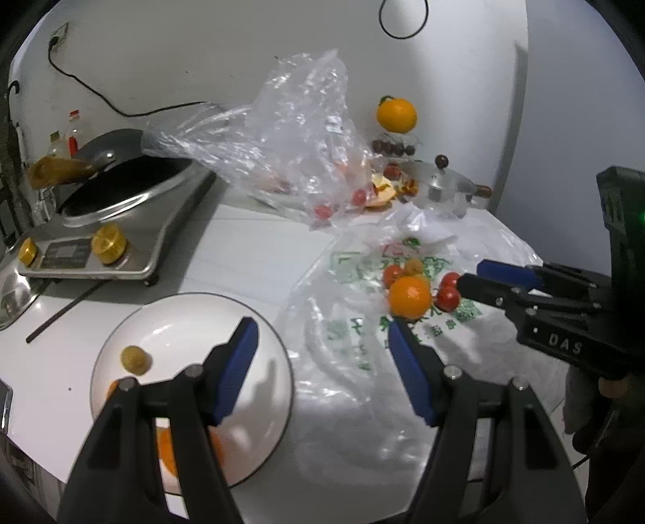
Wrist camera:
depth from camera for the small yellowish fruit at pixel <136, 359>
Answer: ~151 mm.
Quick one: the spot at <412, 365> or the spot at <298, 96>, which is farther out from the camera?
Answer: The spot at <298, 96>.
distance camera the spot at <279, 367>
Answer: ~168 mm.
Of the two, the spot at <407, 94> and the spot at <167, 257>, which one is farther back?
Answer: The spot at <407, 94>.
